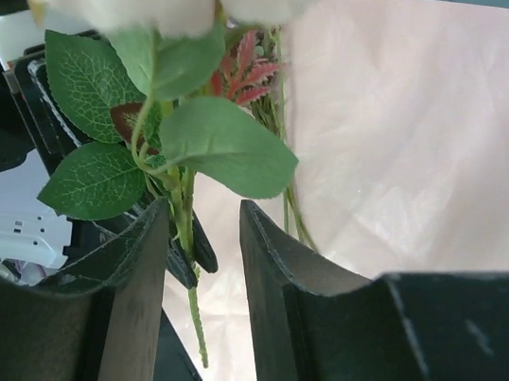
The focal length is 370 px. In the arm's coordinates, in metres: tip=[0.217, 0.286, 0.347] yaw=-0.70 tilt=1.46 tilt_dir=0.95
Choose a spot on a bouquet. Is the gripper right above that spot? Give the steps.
Bouquet: pixel (174, 93)
Going straight down, the gripper lands at: (389, 317)
Offset right in the picture: about 0.026 m, ignoring height (the point only appears left of the landing spot because of the viewpoint)
Offset up in the picture: about 0.008 m
Picture right, in the arm's axes = (cos(yaw), sin(yaw)) = (cos(-0.70), sin(-0.70)) = (0.765, -0.644)
Picture up, in the arm's axes = (-sin(yaw), cos(yaw)) = (0.644, 0.765)
Move = offset right * picture right + offset up * picture up = 0.026 * (0.765, -0.644) + 0.008 * (0.644, 0.765) = (0.025, -0.011) m
New position = tip + move = (0.217, 0.286) + (0.025, -0.011) = (0.242, 0.275) m
Length of the move = sqrt(0.025^2 + (-0.011)^2) = 0.027 m
Lined up (within 0.02 m)? 0.027 >= 0.02, so no
